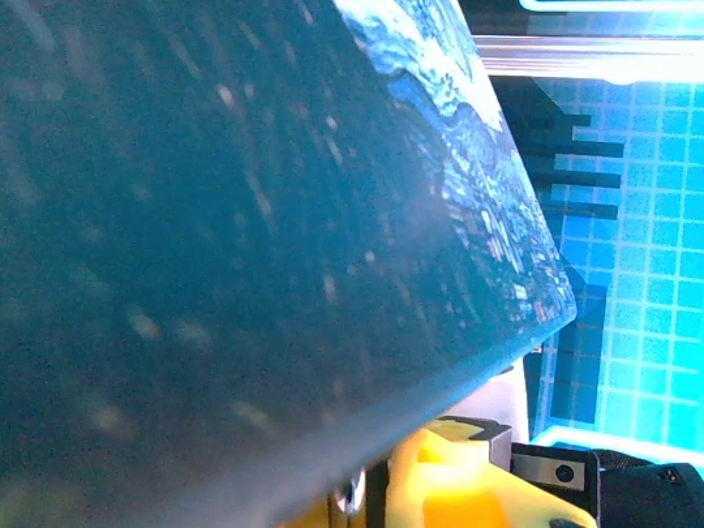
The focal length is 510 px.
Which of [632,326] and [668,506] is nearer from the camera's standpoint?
[668,506]

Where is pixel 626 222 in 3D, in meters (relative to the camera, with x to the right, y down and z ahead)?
(0.357, -0.054, 0.657)

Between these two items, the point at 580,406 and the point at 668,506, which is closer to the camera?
the point at 668,506

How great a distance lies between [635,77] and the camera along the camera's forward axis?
2.214 ft

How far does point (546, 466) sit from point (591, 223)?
566 mm

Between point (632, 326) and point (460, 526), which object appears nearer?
point (460, 526)

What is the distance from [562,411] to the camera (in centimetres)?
63.4

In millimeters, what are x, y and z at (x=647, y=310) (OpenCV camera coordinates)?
(371, 59, 633)

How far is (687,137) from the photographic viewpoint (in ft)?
2.159

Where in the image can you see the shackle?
(348,524)

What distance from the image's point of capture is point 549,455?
175 mm

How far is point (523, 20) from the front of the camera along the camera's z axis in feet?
2.183

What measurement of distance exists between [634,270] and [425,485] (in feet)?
2.212

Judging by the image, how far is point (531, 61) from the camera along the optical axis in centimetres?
70.4

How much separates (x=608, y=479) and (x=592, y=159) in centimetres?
55.6

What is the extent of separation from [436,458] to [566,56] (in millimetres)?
743

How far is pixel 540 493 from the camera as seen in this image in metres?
0.068

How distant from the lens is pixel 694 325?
618 millimetres
